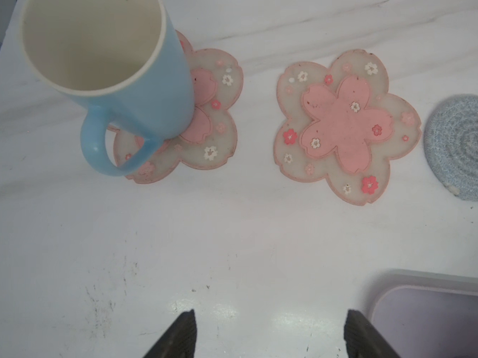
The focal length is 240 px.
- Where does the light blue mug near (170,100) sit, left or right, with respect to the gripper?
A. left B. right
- A.
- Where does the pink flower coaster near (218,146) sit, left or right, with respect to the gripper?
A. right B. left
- B.
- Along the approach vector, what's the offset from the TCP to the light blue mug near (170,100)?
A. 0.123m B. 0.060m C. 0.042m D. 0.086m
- A.
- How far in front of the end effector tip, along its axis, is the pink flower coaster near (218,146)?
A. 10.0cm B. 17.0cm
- B.
